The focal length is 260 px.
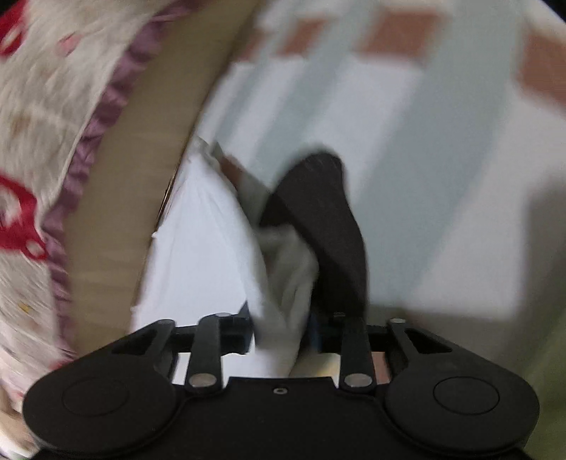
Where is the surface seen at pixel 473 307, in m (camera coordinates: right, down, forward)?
(0.089, 0.028, 0.093)

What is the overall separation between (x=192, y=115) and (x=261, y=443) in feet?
1.66

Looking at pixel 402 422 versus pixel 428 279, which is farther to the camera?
pixel 428 279

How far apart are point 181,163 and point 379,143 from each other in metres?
0.39

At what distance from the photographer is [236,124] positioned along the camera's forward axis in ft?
0.94

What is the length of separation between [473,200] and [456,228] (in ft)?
0.06

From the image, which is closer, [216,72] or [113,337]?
[216,72]

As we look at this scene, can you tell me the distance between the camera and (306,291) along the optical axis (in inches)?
5.52

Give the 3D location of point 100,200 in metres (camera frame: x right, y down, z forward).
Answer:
(-0.341, -0.086, 0.412)

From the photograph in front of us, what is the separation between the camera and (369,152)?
14.9 centimetres

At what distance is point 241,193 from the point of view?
9.82 inches

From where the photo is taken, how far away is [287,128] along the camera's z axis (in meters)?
0.21

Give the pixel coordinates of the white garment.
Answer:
(205, 247)

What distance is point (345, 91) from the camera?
0.550 feet

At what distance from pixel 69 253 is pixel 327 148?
53.6cm

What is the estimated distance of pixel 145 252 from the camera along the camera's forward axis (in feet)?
1.70

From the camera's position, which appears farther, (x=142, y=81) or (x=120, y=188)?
(x=120, y=188)

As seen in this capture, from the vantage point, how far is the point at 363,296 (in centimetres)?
13.9
